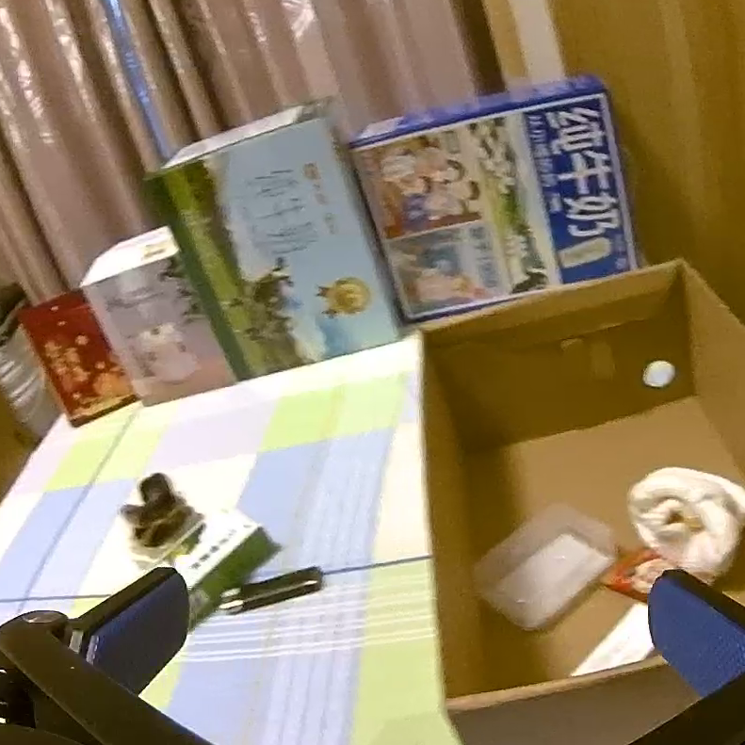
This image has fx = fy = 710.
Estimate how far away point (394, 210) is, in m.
0.740
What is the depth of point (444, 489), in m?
0.435
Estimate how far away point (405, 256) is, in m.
0.770
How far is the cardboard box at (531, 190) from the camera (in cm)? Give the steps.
Real size ≈ 27.0 cm
Endpoints: (376, 227), (620, 170)
Apparent size = √((620 − 376)² + (227 − 170)²) = 251 px
Depth = focal length × real size / apparent size = 710 × 27.0 / 251 = 76.4 cm
